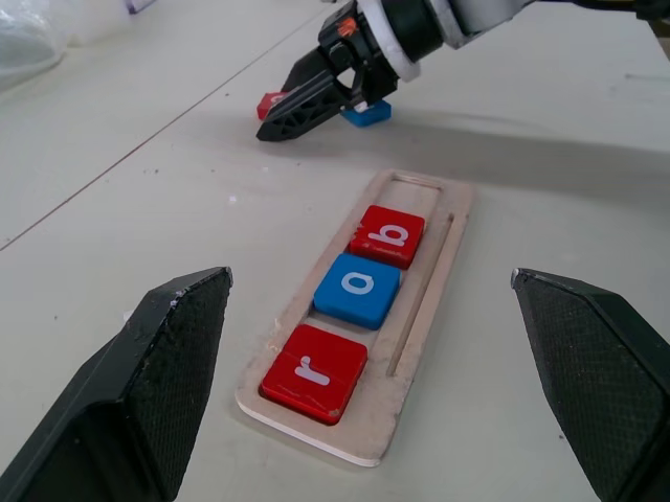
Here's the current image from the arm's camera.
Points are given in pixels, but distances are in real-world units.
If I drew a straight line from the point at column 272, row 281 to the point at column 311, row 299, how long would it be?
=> 2.5 cm
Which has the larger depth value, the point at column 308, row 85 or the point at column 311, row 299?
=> the point at column 308, row 85
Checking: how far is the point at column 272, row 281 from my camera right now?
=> 20.4 cm
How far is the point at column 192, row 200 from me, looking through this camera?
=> 25.4 cm
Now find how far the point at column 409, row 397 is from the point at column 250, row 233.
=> 12.3 cm
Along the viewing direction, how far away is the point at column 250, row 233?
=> 23.0 cm
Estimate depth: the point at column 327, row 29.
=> 27.0 cm
